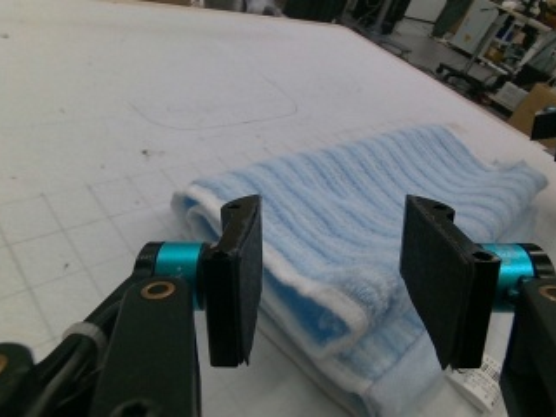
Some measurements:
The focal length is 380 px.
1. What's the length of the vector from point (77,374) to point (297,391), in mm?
101 millimeters
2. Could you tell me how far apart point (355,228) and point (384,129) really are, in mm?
191 millimeters
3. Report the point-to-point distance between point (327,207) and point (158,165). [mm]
99 millimeters
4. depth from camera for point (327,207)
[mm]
213 millimeters
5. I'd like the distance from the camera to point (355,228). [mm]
206 millimeters
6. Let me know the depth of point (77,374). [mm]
61 millimeters
